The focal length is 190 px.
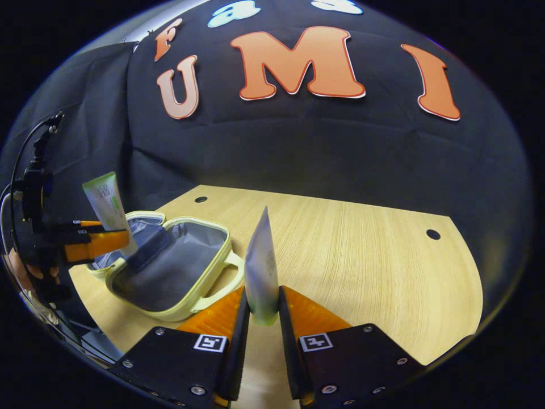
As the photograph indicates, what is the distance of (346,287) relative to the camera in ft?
1.046

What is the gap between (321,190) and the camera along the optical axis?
62.2cm

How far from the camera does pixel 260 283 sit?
0.102 meters

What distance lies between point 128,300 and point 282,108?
685 millimetres

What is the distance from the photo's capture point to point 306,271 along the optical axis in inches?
14.65

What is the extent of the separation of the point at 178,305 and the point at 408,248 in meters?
0.554

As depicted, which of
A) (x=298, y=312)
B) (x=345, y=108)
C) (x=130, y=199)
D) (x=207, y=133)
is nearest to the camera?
(x=298, y=312)

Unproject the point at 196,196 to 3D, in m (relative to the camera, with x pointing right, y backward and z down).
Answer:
(-0.333, -0.758, -0.040)

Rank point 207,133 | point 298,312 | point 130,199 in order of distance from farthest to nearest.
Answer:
1. point 130,199
2. point 207,133
3. point 298,312

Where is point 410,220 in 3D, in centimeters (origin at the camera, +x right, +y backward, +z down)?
(47.7, -49.8, 5.8)

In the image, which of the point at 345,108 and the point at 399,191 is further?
the point at 399,191

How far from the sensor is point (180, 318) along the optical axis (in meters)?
0.233

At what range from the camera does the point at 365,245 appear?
1.399ft

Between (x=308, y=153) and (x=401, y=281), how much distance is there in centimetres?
48.1

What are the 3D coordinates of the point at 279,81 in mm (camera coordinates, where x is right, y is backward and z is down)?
(27, -415, -402)

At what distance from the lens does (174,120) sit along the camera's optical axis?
24.88 inches

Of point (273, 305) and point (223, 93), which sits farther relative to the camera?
point (223, 93)

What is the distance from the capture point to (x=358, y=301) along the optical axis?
0.280 m

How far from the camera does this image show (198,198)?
2.422 ft

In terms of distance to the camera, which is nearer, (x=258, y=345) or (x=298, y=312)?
(x=298, y=312)

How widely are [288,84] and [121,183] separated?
102.7 centimetres

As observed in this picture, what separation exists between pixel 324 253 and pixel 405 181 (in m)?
0.373

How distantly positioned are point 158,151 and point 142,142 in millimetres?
156
